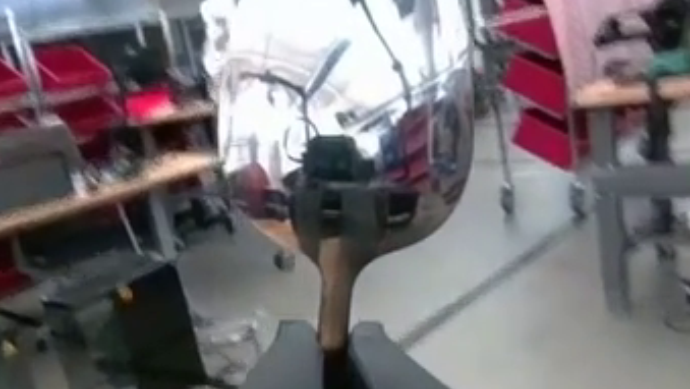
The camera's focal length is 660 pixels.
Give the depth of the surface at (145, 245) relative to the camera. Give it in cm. 343.4 cm.
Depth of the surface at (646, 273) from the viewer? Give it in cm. 280.6 cm.
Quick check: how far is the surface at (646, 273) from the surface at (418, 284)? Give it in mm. 950 mm.
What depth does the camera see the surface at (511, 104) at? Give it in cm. 415.8 cm.
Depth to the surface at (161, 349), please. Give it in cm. 242.5 cm.
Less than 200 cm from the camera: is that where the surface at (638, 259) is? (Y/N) N.
